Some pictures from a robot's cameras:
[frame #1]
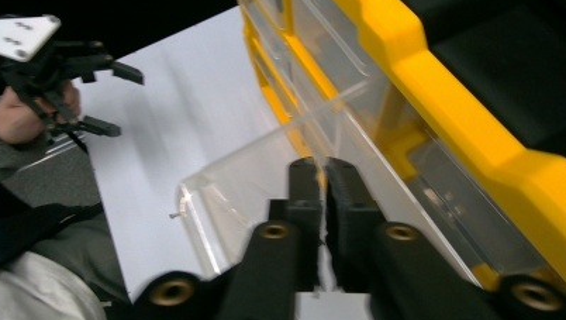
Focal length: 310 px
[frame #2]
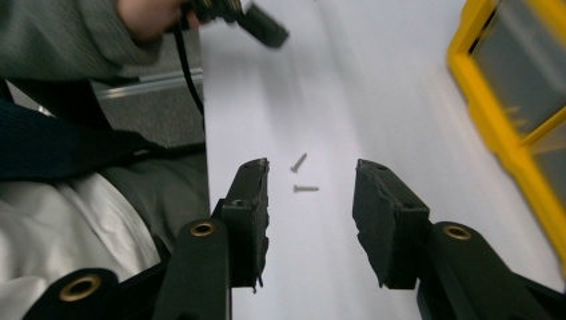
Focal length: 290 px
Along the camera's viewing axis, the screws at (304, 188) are 28.6 centimeters out.
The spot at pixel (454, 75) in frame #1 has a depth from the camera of 11.4 centimeters.
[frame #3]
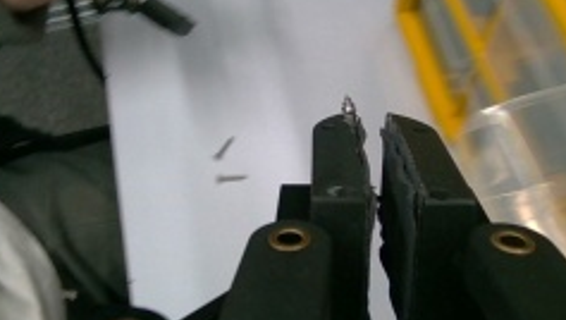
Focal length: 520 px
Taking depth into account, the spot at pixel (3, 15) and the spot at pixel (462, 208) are 46.2 centimeters apart.
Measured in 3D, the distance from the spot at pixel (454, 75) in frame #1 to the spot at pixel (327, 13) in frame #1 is 7.8 centimeters.
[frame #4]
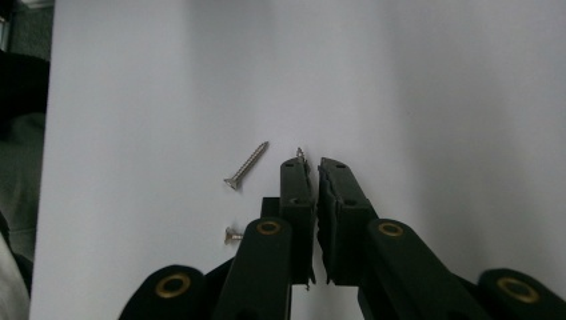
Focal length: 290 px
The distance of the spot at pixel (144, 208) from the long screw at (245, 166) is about 4.7 centimeters.
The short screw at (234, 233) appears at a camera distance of 11.5 centimeters.
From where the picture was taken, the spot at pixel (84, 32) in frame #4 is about 14.8 centimeters away.
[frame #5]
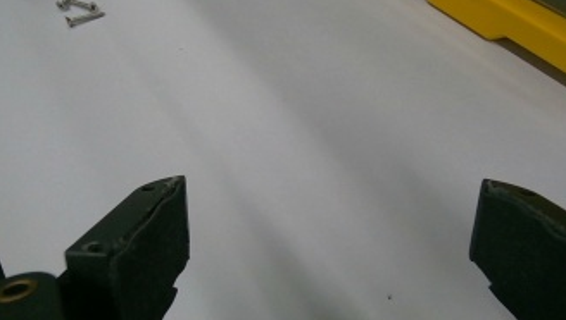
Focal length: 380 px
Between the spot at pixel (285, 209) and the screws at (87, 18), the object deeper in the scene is the screws at (87, 18).
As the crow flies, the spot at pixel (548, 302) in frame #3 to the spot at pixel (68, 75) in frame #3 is 143.0 centimeters.
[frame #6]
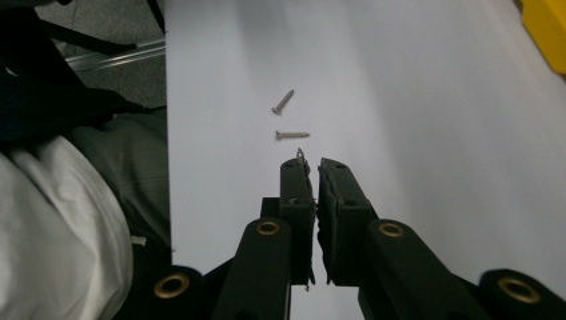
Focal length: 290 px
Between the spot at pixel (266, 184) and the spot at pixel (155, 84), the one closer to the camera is the spot at pixel (266, 184).
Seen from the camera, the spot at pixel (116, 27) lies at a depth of 131.5 centimeters.
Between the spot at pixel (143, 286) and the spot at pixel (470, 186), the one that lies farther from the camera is the spot at pixel (470, 186).
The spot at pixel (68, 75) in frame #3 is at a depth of 134.4 centimeters.
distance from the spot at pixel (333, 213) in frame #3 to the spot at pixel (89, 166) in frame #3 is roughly 52.6 centimeters
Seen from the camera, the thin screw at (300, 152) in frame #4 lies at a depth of 12.0 centimeters.
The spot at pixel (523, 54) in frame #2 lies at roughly 24.0 centimeters from the camera.
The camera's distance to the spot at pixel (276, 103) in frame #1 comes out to 45.8 centimeters.
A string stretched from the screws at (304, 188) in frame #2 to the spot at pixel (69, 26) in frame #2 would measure 26.9 centimeters.
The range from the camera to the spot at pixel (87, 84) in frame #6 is 120.5 centimeters.
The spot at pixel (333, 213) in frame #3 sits 7.6 centimeters from the camera.
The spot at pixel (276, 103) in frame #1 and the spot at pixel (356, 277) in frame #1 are 39.6 centimeters apart.
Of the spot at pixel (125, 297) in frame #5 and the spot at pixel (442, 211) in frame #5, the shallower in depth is the spot at pixel (125, 297) in frame #5.
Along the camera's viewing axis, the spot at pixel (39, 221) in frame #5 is 17.9 centimeters out.
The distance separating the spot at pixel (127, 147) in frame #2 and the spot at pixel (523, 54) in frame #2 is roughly 51.6 centimeters.
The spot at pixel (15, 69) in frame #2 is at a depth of 29.3 centimeters.
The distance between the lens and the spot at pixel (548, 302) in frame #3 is 5.6 centimeters.
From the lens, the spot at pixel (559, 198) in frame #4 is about 10.7 centimeters away.
